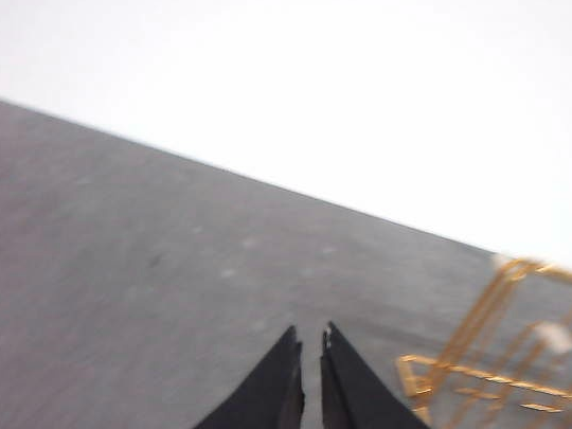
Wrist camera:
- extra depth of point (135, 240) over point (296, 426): 16.8 inches
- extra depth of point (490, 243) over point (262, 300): 12.1 inches
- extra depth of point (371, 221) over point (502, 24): 4.7 inches
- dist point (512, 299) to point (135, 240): 20.9 inches
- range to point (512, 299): 27.4 inches
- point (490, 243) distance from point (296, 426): 31.3 inches
